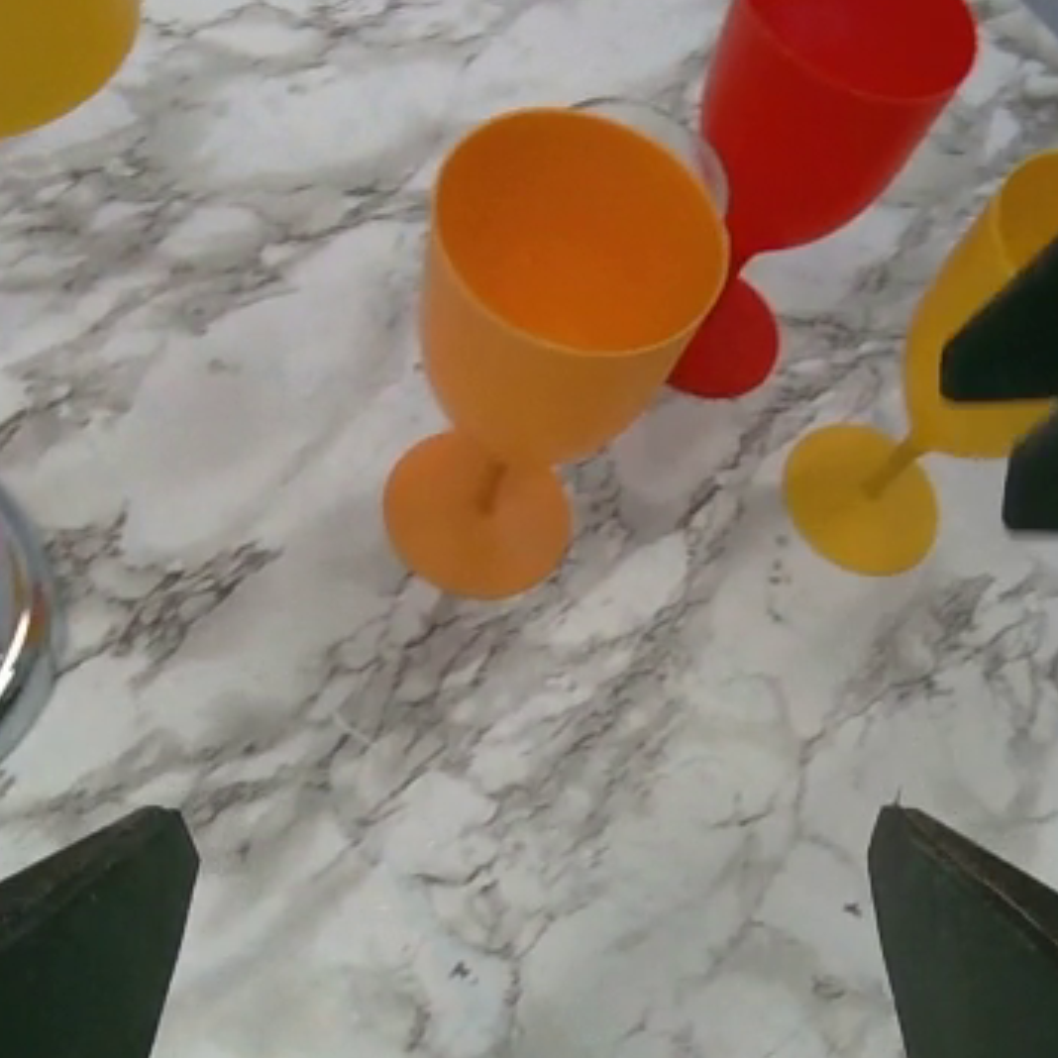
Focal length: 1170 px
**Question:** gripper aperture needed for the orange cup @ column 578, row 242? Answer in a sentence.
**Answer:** Edge to edge, the orange cup @ column 578, row 242 spans 0.069 m.

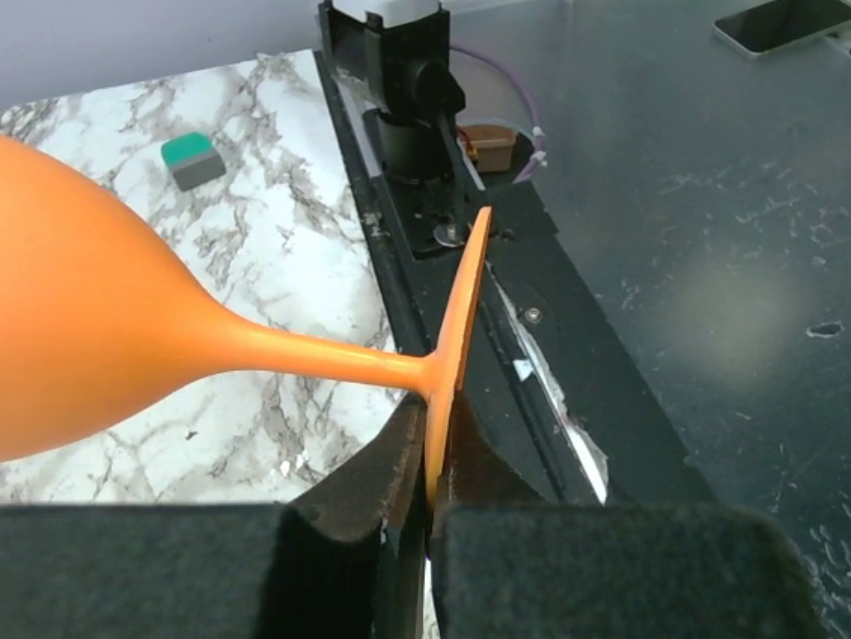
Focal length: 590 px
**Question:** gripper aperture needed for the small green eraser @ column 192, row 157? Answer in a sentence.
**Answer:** Edge to edge, the small green eraser @ column 192, row 157 spans 0.039 m.

